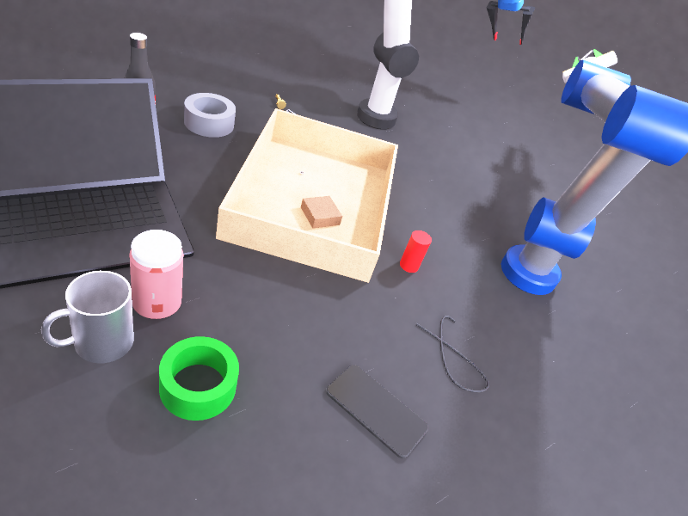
**So how far away from us is the box near (321,211) in this picture, in centimetres?**
109.1 centimetres

**Camera-to-point at (344,266) range, in centimetres?**
99.9 centimetres

**I wonder if the point at (91,332) is further away from the camera than the laptop near (79,176).**
no

